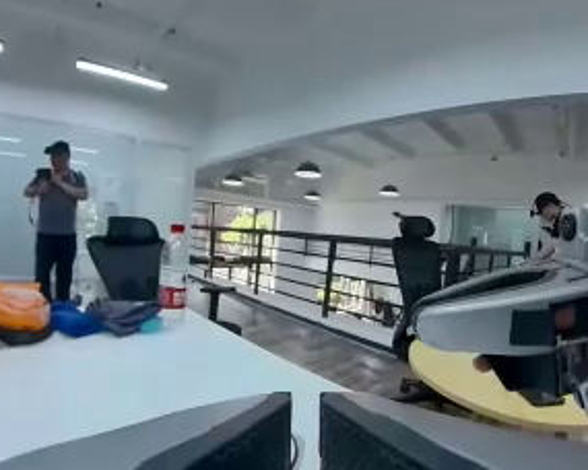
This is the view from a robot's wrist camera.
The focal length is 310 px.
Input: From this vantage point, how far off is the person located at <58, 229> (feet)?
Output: approx. 8.6 ft
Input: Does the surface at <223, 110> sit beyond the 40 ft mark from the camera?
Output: no
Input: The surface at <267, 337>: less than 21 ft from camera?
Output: yes
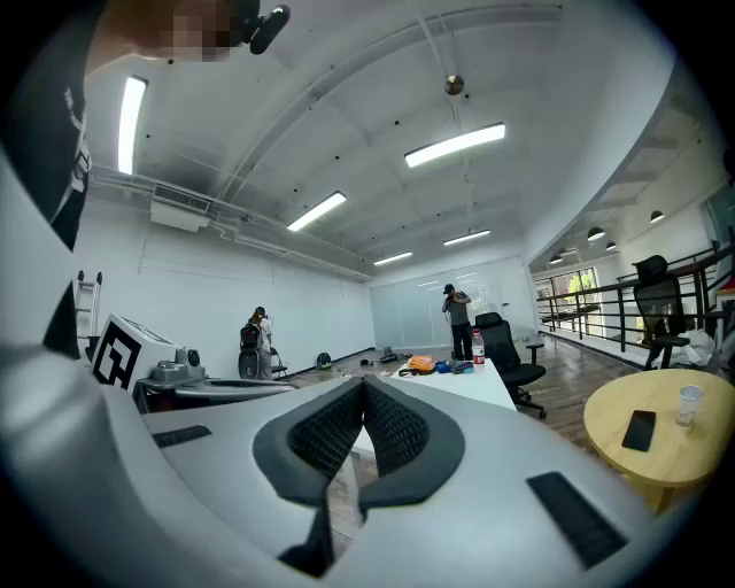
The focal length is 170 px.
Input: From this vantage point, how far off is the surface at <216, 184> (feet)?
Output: approx. 6.9 ft
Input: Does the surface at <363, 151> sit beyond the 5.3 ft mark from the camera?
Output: yes
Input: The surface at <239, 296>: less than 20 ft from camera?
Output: yes
